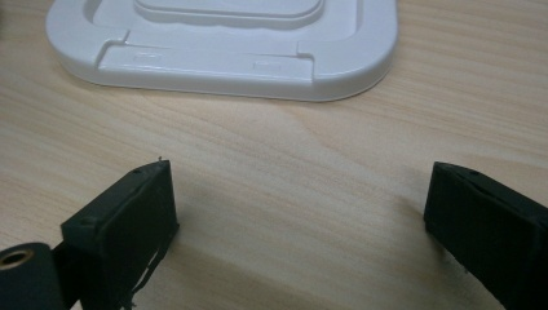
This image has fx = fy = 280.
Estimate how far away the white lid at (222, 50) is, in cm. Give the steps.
True size ≈ 14.7 cm
Endpoints: (56, 50), (393, 50)
Size in pixels = 393 − 56 = 337 px
Distance = focal length × true size / size in pixels = 280 × 14.7 / 337 = 12.2 cm
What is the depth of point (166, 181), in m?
0.08
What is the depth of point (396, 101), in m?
0.12
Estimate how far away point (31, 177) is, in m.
0.11
